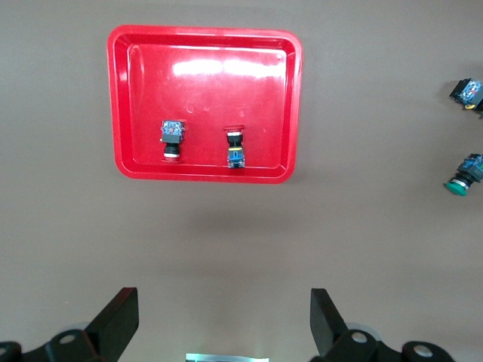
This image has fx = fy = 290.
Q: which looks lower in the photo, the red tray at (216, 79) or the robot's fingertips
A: the robot's fingertips
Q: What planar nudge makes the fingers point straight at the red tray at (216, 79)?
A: left by 1.5 in / up by 8.6 in
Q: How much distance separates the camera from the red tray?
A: ~20.8 in
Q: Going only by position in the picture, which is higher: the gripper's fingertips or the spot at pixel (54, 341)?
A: the gripper's fingertips
